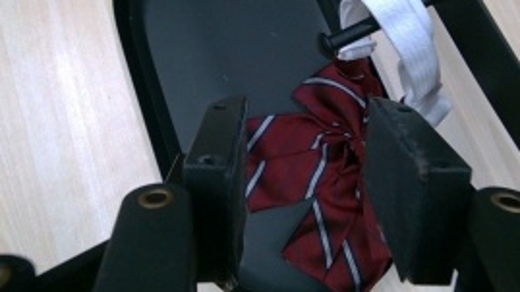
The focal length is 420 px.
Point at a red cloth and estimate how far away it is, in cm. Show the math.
Pixel: (304, 146)
Endpoints: (311, 77), (320, 278)
Size in pixels = sqrt((320 - 311)^2 + (278 - 77)^2) = 201 px
Actual size: about 13.2 cm
Distance = focal length * actual size / size in pixels = 420 * 13.2 / 201 = 27.6 cm
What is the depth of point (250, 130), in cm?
29.7
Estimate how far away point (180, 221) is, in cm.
6.4
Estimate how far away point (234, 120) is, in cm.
8.9
